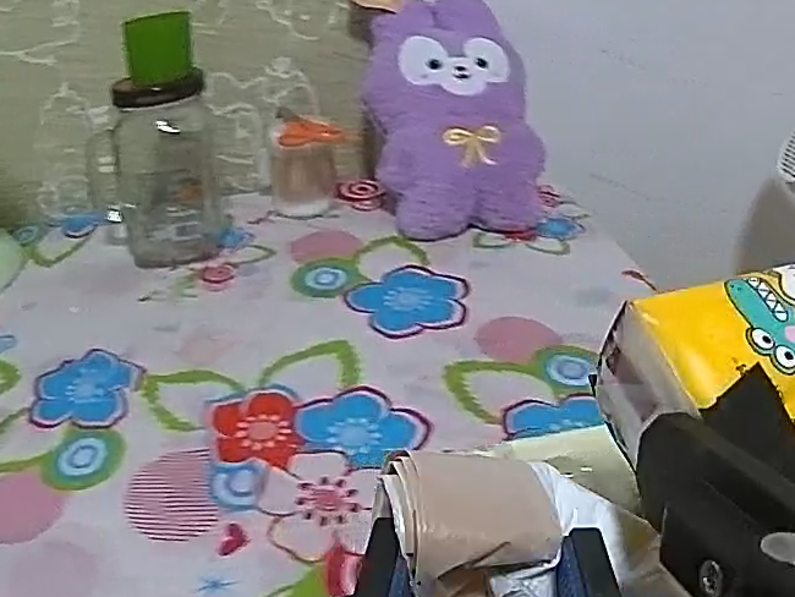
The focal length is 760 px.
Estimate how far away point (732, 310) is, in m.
0.124
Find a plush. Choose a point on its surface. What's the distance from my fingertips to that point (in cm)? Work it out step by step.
Where the fingertips would meet: pixel (478, 545), depth ≈ 13.1 cm
Plush: pixel (461, 159), depth ≈ 56.3 cm
Forward = object depth - fingertip depth = 56.3 - 13.1 = 43.2 cm
Right of the fingertips ≈ -1.4 cm
Down from the fingertips ≈ -18.0 cm
Straight-line distance = sqrt(forward^2 + right^2 + down^2) = sqrt(43.2^2 + (-1.4)^2 + (-18.0)^2) = 46.8 cm
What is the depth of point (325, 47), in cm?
62.2
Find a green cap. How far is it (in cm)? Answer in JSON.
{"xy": [155, 38], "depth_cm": 45.9}
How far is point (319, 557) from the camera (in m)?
0.316
